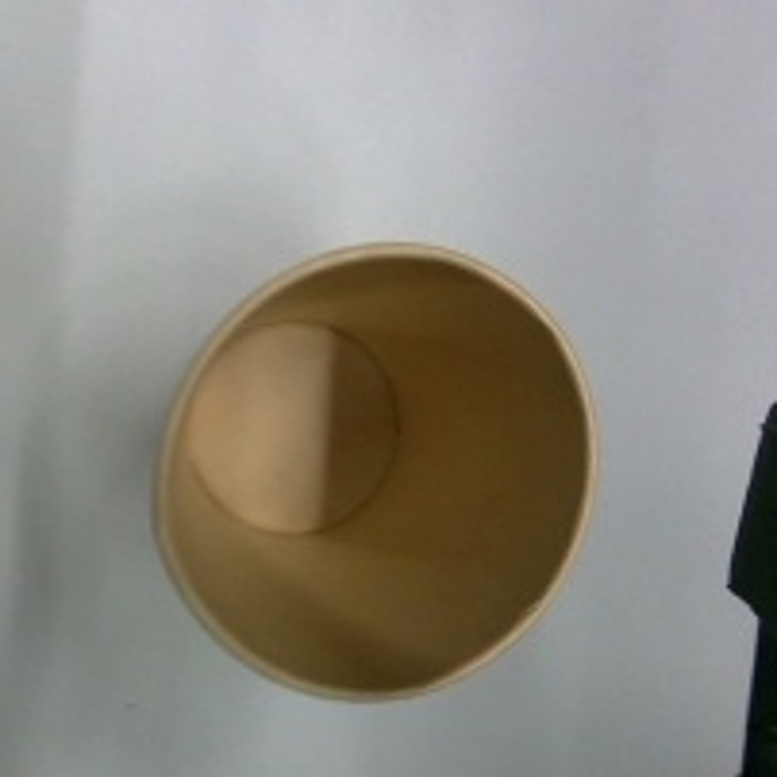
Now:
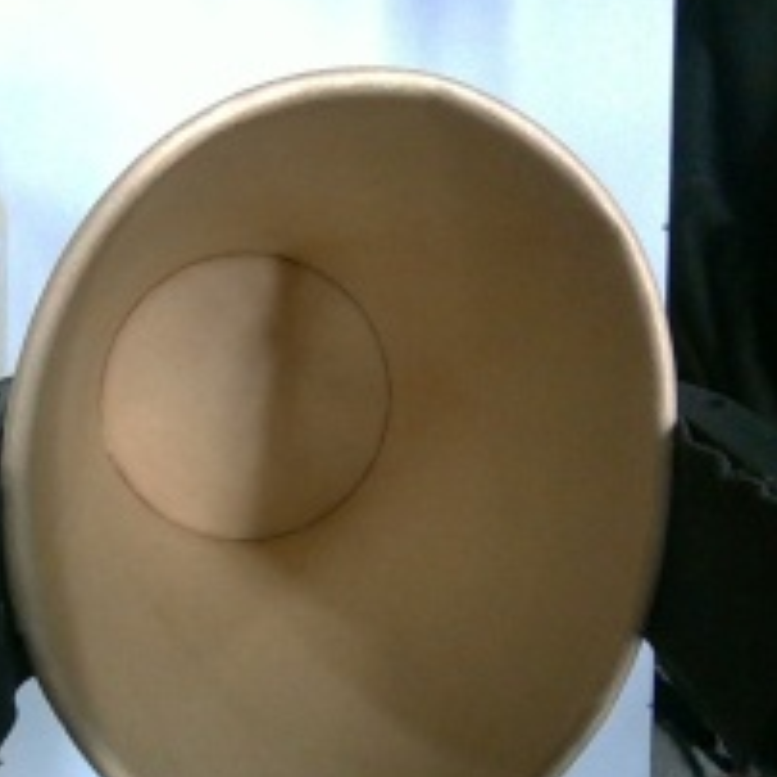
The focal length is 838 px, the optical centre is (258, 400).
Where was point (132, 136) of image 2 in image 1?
out of view
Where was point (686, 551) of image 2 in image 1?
on the gripper
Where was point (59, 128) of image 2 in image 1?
out of view
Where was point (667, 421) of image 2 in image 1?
on the gripper
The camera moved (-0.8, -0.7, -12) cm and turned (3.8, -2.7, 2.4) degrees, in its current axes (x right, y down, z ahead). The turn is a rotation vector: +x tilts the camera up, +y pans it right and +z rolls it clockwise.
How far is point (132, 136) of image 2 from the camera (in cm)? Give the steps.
In image 1: out of view, so can't triangulate
Depth ≈ 32.4 cm
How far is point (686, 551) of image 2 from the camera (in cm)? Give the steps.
In image 1: it moves with the camera, so can't triangulate
Depth ≈ 7.4 cm
